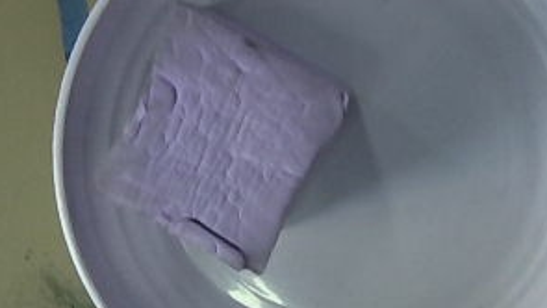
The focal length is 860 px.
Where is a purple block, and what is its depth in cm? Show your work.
Position in the image: (227, 134)
Endpoints: (169, 230), (268, 44)
Size in pixels = sqrt((268 - 169)^2 + (230 - 44)^2) = 211 px
Real size ≈ 6.8 cm
Distance = focal length * real size / size in pixels = 860 * 6.8 / 211 = 27.7 cm
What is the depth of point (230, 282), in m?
0.322
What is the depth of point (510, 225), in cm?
32.0
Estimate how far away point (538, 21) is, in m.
0.297
